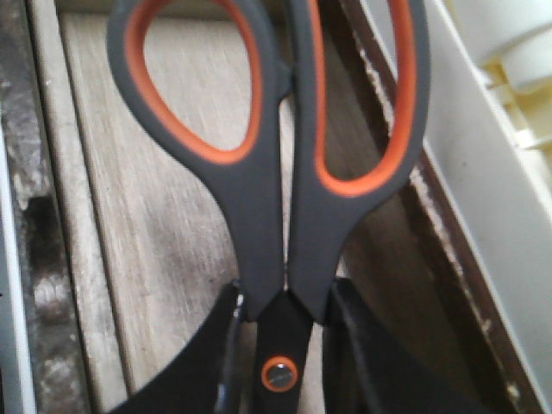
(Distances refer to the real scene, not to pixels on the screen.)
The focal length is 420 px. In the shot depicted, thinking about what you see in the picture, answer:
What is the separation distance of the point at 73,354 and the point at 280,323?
5.3 centimetres

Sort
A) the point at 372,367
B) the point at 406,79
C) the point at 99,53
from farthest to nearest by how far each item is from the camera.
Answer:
1. the point at 99,53
2. the point at 406,79
3. the point at 372,367

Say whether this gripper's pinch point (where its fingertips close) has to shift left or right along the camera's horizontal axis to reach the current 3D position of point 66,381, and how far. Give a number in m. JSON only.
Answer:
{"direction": "left", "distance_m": 0.053}

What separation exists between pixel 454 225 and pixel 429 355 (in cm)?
4.5

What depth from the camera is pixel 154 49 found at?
23.0 cm

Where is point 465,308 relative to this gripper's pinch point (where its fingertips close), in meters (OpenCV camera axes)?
(0.057, 0.002, 0.014)

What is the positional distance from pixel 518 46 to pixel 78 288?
5.75 inches

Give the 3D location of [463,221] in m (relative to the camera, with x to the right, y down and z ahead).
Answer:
(0.059, 0.007, 0.137)

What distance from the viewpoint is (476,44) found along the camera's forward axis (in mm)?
127

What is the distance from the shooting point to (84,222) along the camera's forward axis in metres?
0.140

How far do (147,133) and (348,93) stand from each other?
8.9 centimetres

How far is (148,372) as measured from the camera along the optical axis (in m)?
0.164

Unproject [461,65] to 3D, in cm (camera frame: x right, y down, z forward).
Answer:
(5.6, -4.1, 13.1)

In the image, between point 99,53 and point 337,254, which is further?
point 99,53

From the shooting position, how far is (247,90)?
0.241 metres

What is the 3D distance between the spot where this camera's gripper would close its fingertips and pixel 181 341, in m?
0.073

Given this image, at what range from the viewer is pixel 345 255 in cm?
17.8

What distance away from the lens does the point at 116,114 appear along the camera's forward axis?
0.670 feet

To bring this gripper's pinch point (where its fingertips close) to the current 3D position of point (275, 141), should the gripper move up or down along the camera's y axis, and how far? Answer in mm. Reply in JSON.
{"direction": "up", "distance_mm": 46}

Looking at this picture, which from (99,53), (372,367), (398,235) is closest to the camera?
(372,367)

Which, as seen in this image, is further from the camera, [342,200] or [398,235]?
[398,235]

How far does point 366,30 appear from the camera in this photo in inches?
6.38

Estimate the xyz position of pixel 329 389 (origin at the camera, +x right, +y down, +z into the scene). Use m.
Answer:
(0.008, 0.031, 0.068)

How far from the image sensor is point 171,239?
0.187m

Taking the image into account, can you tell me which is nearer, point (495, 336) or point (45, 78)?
point (495, 336)

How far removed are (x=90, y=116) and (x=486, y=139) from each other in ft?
0.551
